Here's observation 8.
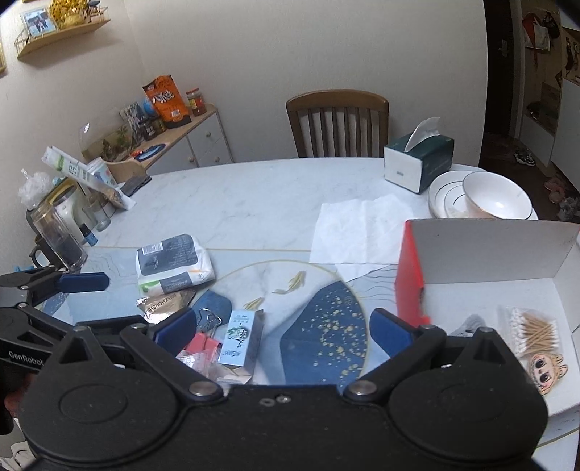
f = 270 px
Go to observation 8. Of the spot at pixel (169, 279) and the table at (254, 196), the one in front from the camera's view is the spot at pixel (169, 279).
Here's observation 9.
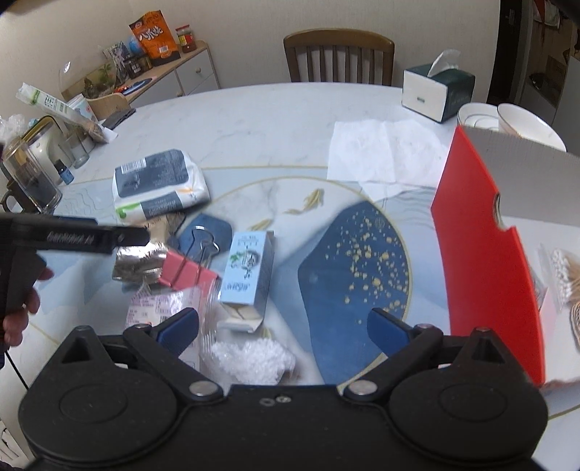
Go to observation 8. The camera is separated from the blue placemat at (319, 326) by 0.313 meters.
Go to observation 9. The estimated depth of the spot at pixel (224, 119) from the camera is 0.447 meters.
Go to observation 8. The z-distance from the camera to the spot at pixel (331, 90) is 0.995 meters.
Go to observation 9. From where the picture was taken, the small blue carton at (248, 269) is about 0.217 meters away.
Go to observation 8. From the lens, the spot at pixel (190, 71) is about 1.052 meters away.
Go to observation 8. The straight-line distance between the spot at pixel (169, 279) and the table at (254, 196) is 0.259 meters.
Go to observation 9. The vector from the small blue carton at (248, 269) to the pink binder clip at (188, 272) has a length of 0.056 meters.
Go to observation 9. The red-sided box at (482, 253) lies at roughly 0.149 meters from the camera.
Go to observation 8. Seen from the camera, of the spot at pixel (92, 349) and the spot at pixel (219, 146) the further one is the spot at pixel (219, 146).
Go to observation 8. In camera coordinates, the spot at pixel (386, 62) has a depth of 0.867 meters.
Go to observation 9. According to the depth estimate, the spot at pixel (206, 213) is 0.309 meters from the camera.
